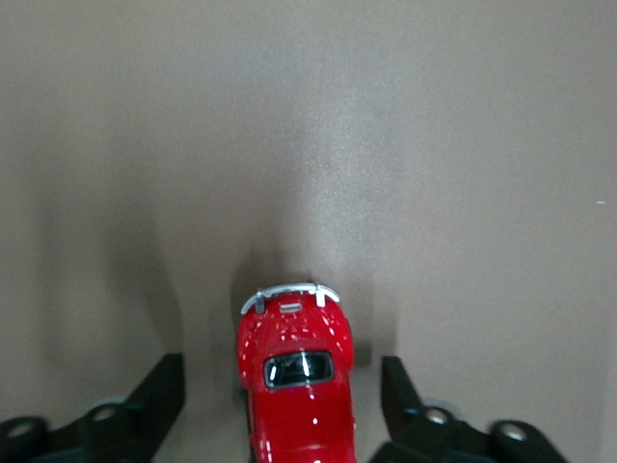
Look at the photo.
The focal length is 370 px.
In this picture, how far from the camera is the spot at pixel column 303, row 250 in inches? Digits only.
6.1

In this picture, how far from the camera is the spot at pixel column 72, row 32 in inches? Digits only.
5.3

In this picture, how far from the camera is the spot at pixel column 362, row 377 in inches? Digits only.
6.6

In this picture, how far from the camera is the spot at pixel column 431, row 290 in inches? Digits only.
6.5

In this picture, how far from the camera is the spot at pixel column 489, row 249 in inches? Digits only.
6.6

